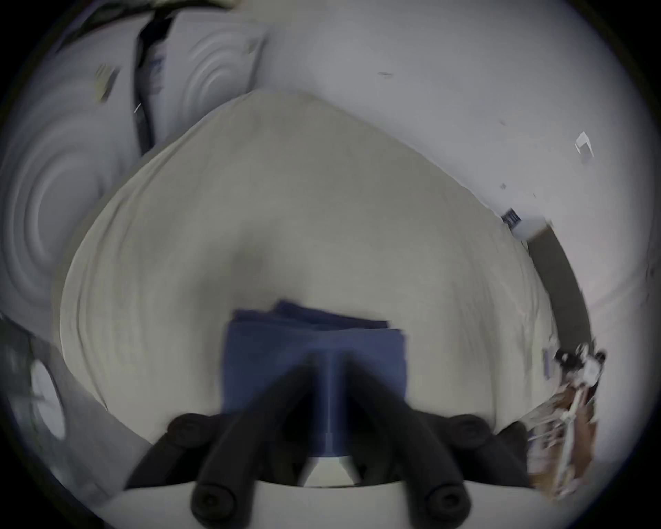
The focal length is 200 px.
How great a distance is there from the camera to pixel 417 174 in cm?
62.6

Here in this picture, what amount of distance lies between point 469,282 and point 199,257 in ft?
1.888

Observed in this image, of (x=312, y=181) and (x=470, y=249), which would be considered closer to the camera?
(x=312, y=181)

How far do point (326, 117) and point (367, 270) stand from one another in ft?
2.128

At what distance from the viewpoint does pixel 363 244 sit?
1.117ft

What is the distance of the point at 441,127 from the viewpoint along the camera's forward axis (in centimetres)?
73.6

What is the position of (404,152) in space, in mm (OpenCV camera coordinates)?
(314, -485, 710)

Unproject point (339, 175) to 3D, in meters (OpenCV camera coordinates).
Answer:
(0.019, -0.206, 0.418)

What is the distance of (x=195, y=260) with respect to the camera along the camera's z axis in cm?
22.4

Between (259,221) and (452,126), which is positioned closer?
(259,221)

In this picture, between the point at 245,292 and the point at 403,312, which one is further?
the point at 403,312

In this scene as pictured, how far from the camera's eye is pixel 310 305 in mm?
256

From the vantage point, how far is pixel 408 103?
0.693 m

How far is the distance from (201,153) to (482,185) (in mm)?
1369

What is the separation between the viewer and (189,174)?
275 mm

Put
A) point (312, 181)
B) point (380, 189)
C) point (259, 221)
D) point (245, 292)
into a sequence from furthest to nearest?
1. point (380, 189)
2. point (312, 181)
3. point (259, 221)
4. point (245, 292)

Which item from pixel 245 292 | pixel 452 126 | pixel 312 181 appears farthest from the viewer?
pixel 452 126

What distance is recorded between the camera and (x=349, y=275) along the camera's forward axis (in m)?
0.301

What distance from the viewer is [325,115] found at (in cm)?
61.9

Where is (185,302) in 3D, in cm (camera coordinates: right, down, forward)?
(-18.1, 4.6, 19.7)

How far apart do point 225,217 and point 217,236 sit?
3.6cm

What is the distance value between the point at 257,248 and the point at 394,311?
231 millimetres

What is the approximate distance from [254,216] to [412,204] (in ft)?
1.307
